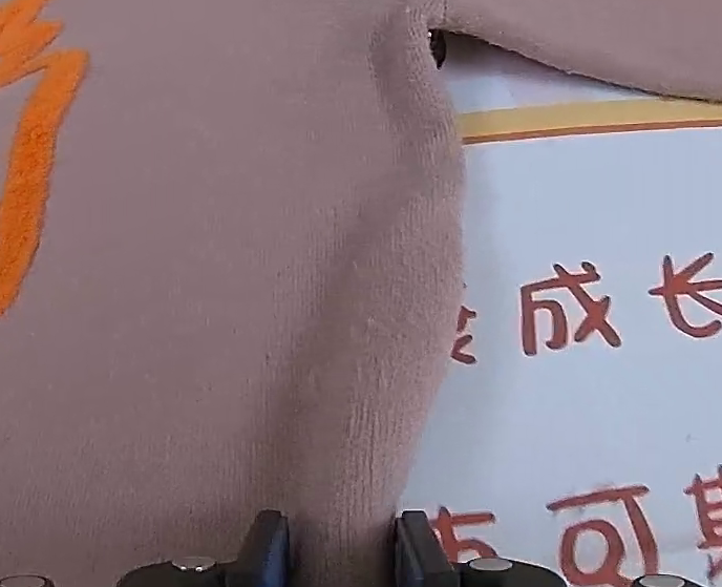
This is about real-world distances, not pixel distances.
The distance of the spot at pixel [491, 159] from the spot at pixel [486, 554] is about 118mm.
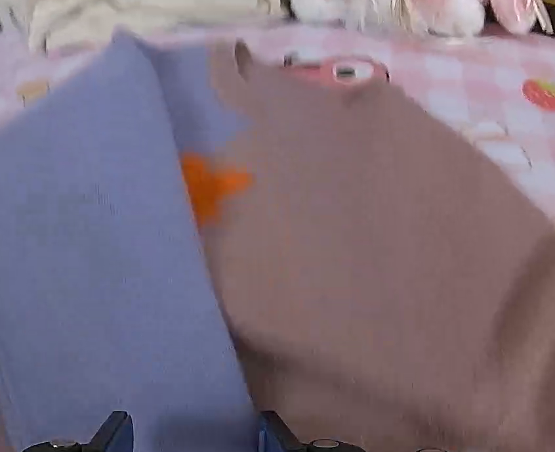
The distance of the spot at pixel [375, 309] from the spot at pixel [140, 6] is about 373mm.
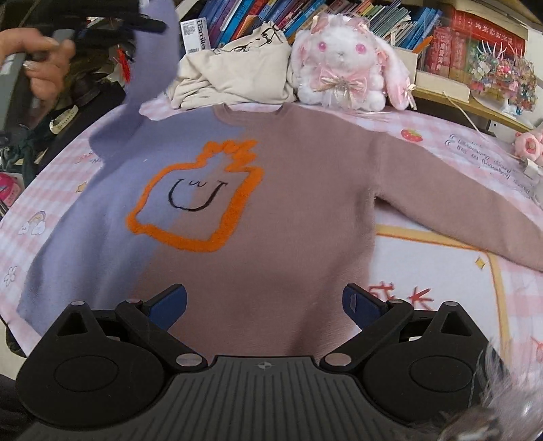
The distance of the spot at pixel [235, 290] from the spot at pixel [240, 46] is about 510mm.
